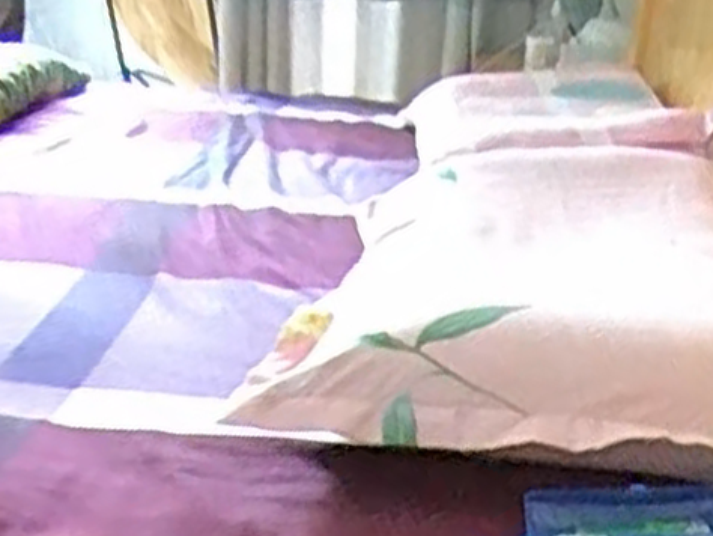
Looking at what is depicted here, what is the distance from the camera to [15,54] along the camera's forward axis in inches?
75.73

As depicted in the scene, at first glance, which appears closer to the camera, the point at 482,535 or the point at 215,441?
the point at 482,535

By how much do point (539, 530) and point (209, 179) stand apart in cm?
90.0

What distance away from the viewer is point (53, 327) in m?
1.042

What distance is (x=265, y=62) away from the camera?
2.719 metres

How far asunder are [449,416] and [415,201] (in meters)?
0.554

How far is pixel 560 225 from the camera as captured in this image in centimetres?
113.6

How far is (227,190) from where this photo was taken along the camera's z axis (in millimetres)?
1490

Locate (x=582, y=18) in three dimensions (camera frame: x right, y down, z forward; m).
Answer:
(0.480, -0.527, 2.486)

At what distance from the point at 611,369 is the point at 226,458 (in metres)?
0.275

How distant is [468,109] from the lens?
1.690m

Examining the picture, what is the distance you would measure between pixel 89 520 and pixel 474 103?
1.065 m

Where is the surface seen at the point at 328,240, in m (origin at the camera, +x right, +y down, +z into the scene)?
(-0.032, -0.032, 1.352)

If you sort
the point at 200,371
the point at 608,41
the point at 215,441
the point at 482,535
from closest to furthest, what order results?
the point at 482,535 < the point at 215,441 < the point at 200,371 < the point at 608,41

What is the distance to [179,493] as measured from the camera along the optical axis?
771mm

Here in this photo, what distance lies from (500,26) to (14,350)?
6.575 ft

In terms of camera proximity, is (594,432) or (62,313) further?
(62,313)

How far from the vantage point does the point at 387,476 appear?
0.776 m

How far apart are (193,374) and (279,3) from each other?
174.2cm

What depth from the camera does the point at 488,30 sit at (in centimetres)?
280.9

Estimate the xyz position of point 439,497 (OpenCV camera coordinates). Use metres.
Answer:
(0.055, 0.151, 0.757)

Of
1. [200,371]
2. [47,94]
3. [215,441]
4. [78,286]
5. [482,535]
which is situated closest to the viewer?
[482,535]

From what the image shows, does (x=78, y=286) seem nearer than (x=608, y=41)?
Yes
